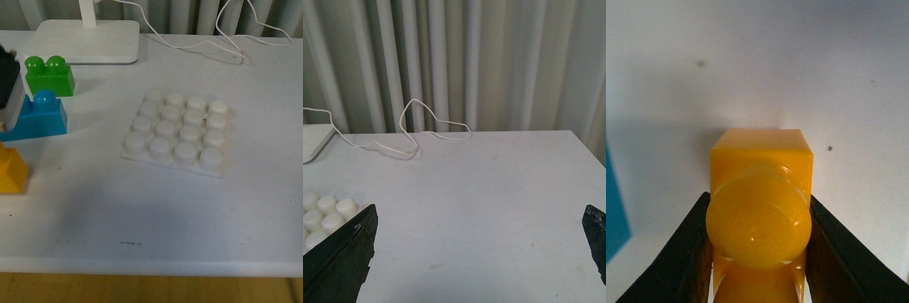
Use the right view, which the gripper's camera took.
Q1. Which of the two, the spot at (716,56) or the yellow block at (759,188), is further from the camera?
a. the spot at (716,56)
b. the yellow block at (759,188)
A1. a

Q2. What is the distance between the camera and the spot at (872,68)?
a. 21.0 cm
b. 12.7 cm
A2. b

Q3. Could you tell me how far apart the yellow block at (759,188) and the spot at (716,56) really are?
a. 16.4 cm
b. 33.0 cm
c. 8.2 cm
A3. c

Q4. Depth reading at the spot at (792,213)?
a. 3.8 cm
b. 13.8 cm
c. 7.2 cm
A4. c

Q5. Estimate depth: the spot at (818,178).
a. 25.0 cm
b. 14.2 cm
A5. b

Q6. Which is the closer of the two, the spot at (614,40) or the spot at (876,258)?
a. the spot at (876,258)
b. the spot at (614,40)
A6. a

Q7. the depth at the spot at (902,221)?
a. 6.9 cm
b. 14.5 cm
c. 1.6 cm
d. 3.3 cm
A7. b

